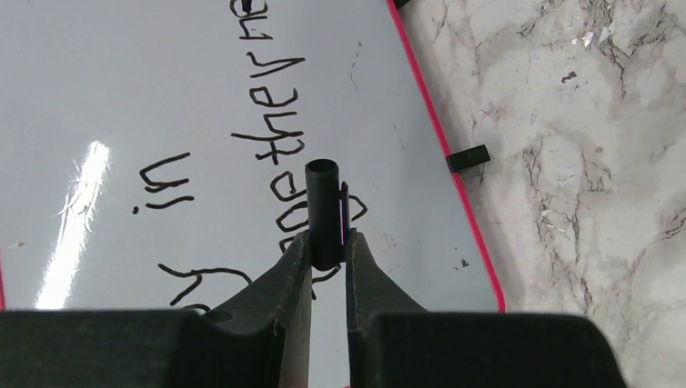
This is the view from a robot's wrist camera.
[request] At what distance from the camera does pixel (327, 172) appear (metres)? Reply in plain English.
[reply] From the viewpoint of this photo, pixel (327, 172) is 0.124m away.
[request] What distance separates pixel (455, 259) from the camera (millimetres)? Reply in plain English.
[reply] In this image, the depth of pixel (455, 259) is roughly 269mm.
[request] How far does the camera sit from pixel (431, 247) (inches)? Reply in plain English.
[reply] Relative to the camera, pixel (431, 247) sits at a depth of 10.6in.
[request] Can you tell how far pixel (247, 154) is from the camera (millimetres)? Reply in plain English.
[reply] The z-distance from the camera to pixel (247, 154) is 265mm.
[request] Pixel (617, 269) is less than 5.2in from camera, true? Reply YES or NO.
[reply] NO
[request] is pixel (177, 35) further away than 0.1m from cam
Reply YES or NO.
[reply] YES
